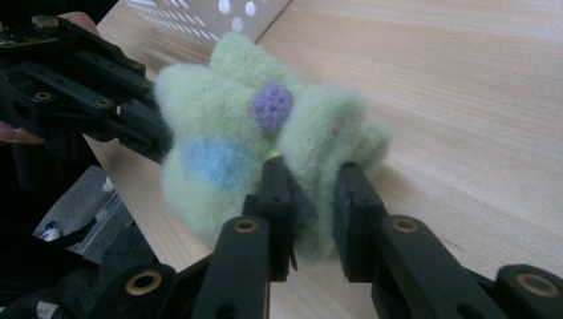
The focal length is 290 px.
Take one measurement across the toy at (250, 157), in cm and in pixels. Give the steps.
True size: about 7.3 cm
Edge pixels: (210, 240), (293, 72)
Size in the image = sqrt((293 - 210)^2 + (240 - 72)^2) = 187 px
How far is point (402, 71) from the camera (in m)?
0.146
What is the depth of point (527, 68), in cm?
11.8
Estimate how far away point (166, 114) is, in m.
0.115
